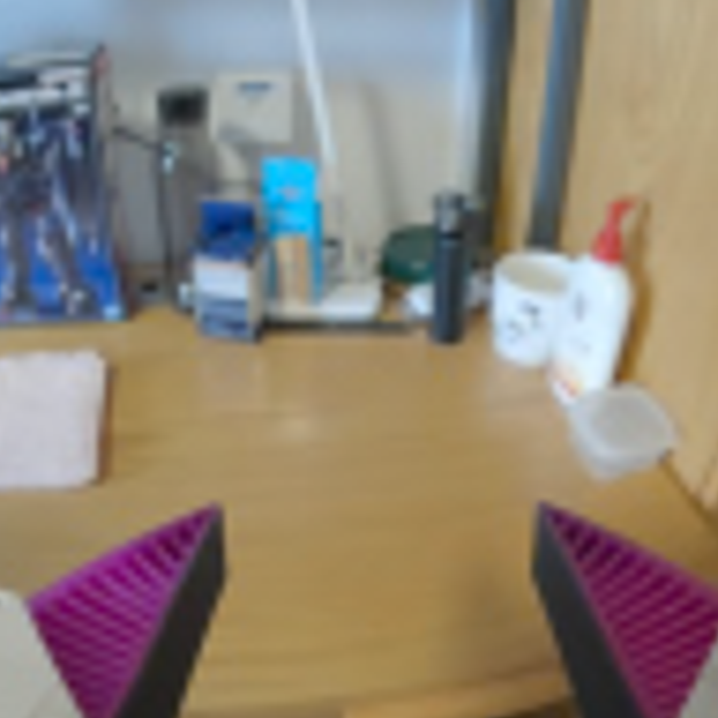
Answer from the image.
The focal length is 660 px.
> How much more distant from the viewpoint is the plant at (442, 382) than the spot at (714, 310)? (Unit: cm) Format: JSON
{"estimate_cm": null}
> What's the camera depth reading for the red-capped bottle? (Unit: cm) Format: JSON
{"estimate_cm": 56.8}
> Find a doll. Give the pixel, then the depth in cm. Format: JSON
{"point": null, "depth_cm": null}
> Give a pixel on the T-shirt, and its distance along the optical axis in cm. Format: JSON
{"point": null, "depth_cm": null}
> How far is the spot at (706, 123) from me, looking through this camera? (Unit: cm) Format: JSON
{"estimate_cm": 42.7}
